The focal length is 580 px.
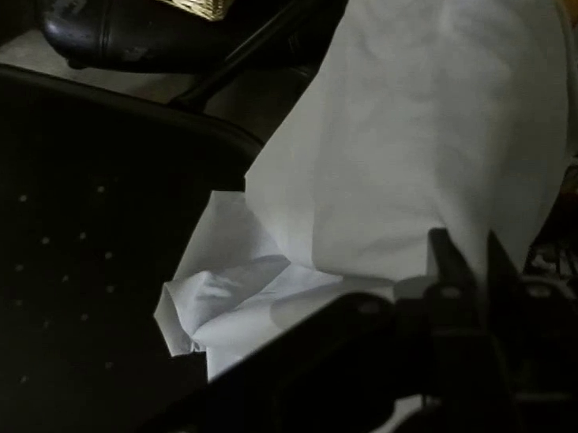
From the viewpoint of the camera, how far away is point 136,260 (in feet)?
1.87

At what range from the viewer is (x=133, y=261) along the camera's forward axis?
57.1 centimetres

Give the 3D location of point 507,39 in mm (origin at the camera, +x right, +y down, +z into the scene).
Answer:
(71, -58, 179)

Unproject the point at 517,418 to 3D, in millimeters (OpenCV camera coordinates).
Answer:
(32, 28, 79)

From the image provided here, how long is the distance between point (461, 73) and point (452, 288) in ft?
0.28

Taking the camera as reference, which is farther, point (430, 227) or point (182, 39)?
point (182, 39)

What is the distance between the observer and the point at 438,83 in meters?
0.18

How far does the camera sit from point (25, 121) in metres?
0.61

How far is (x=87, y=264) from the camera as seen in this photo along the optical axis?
0.57m

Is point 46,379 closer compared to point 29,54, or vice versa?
point 46,379

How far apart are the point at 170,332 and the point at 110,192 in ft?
0.51

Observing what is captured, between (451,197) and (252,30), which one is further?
(252,30)

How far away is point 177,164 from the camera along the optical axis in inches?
23.54

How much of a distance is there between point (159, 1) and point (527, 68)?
38.32 inches

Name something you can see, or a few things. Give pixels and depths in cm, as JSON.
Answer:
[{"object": "towel", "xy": [422, 104], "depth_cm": 18.5}, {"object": "seat", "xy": [9, 222], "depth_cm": 58.3}]

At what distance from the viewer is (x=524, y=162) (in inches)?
6.83

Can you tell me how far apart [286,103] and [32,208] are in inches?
39.49

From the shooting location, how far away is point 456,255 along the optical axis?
14.4 centimetres
